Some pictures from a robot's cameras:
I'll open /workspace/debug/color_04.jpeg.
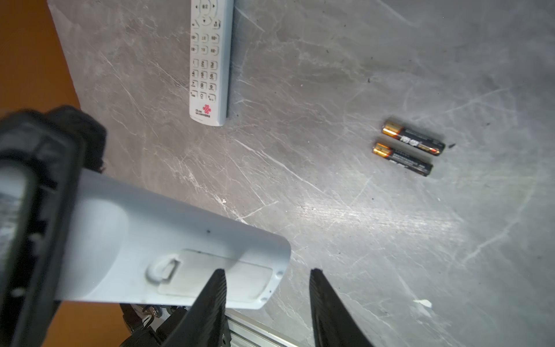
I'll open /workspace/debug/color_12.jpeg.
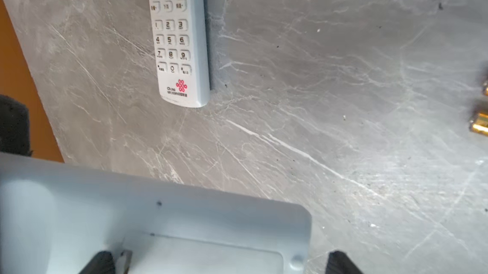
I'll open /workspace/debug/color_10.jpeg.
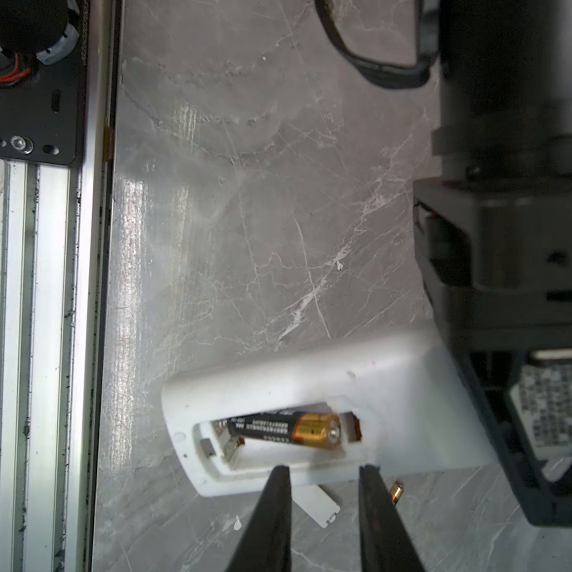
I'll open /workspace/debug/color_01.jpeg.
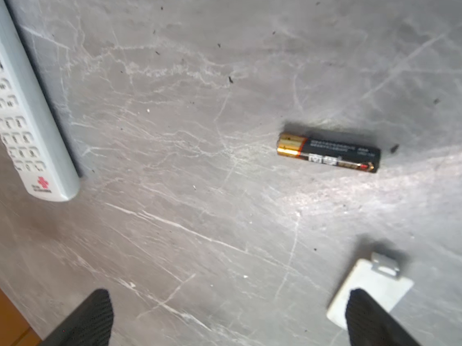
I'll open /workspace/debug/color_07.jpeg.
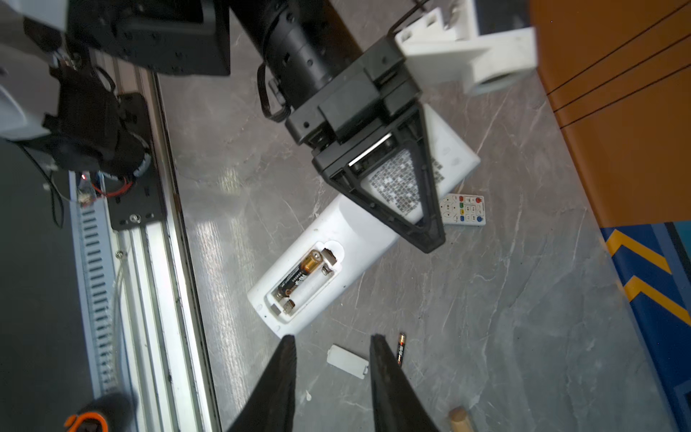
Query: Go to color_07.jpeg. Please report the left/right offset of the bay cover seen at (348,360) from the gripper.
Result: right by 1.8 cm
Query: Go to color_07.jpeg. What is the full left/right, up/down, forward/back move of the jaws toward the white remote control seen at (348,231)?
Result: right by 0.9 cm, then up by 0.3 cm, then forward by 7.6 cm
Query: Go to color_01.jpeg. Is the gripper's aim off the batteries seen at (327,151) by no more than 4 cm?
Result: no
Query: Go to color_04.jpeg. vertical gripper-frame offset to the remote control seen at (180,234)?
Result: up by 2.3 cm
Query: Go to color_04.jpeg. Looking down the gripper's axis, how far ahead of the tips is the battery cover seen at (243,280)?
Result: about 1.0 cm
